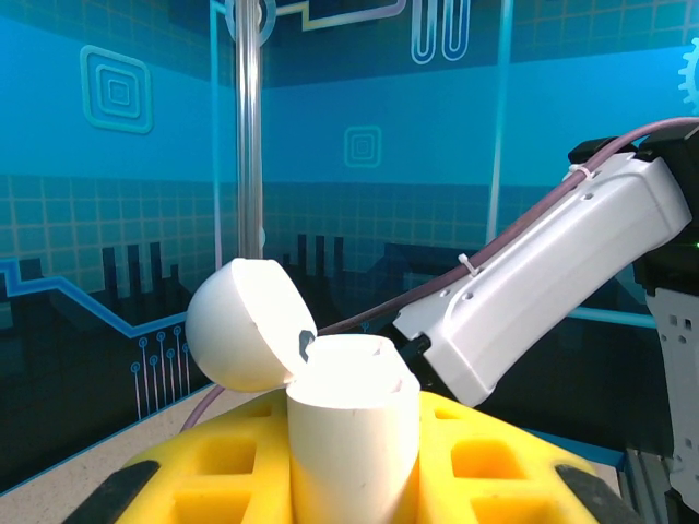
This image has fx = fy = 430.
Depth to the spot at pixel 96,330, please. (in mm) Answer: about 655 mm
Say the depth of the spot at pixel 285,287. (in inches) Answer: about 3.6 in
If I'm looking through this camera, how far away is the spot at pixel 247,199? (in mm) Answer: about 901 mm
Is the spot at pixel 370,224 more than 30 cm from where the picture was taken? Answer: yes
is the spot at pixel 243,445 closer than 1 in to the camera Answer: no
